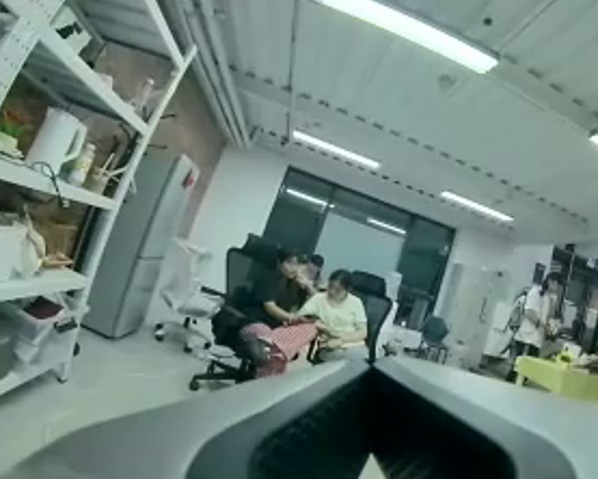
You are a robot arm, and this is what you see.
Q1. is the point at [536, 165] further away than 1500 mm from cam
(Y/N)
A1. Y

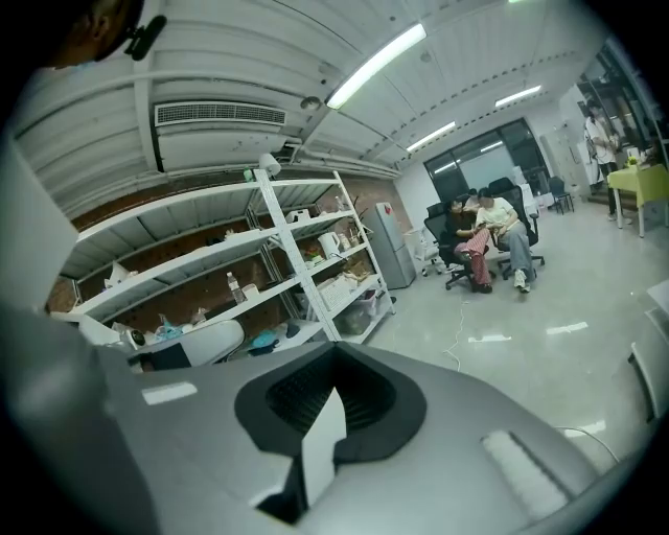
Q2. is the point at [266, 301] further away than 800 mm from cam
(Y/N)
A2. Y

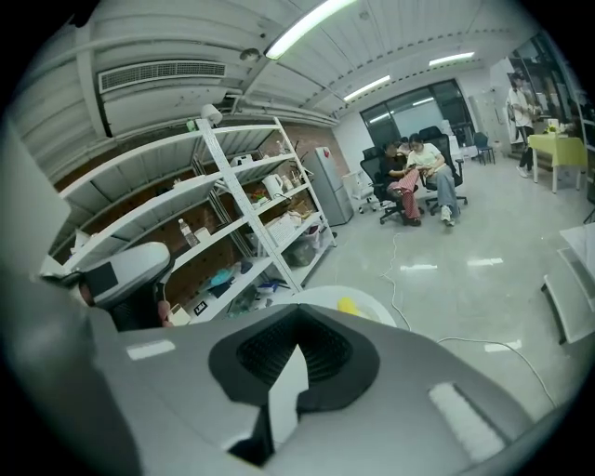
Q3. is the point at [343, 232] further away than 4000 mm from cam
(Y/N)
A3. N

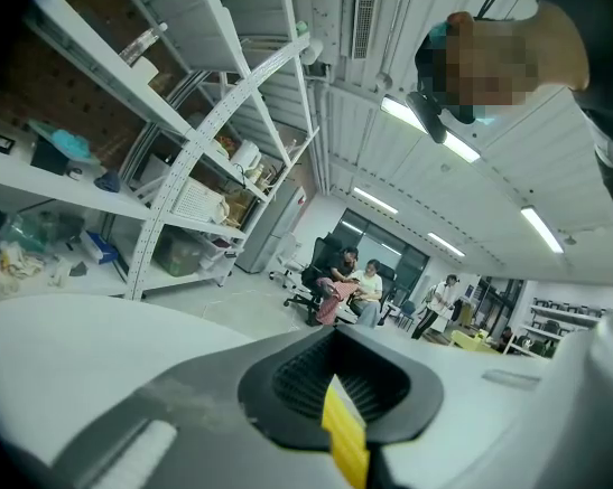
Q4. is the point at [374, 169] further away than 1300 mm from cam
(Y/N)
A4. Y

